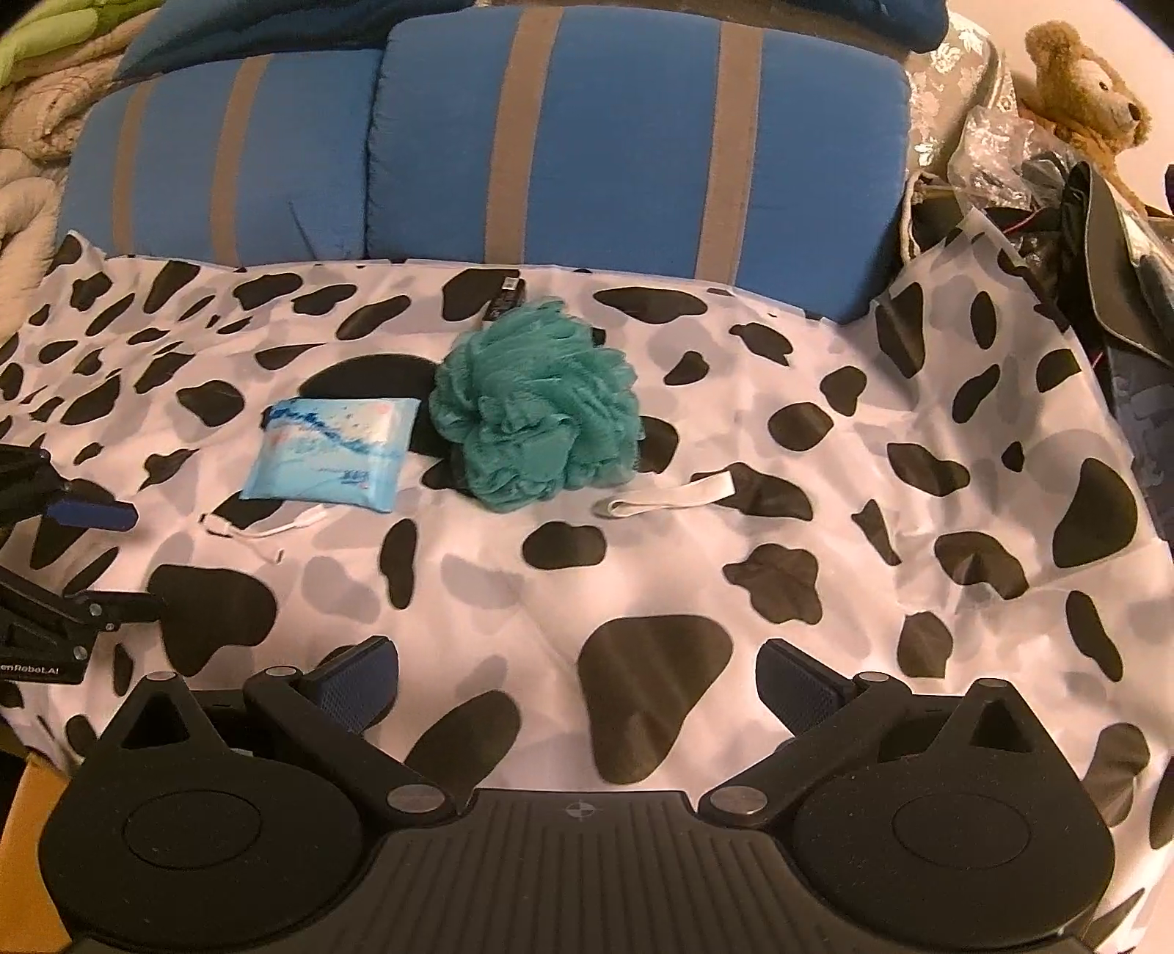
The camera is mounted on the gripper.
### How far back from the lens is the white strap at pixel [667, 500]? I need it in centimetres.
33.9

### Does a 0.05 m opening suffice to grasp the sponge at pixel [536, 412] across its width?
No.

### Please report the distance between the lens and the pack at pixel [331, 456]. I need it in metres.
0.337

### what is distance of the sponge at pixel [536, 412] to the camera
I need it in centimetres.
29.2

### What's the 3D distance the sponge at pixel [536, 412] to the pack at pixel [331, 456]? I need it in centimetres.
14.9

